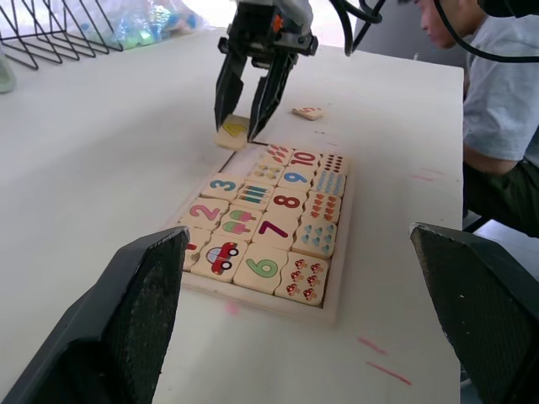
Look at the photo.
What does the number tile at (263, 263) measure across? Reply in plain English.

Roughly 0.025 m.

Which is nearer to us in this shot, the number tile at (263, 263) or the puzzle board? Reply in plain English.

I'd say the number tile.

